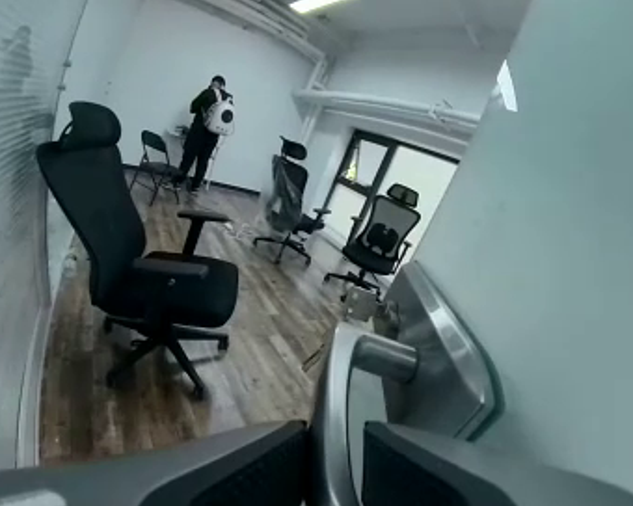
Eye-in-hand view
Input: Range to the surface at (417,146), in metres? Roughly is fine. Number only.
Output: 3.2
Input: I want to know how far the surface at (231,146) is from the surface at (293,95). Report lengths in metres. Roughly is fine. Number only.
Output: 1.2
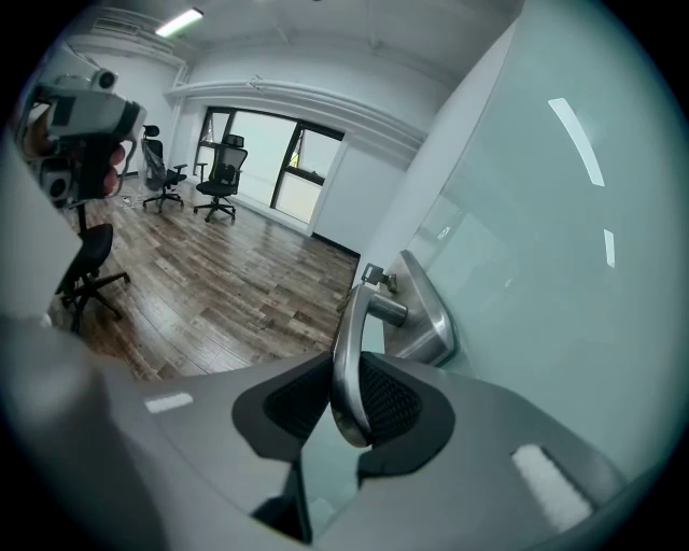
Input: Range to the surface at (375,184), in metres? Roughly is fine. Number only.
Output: 2.1
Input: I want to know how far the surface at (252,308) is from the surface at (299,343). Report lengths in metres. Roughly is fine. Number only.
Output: 0.5
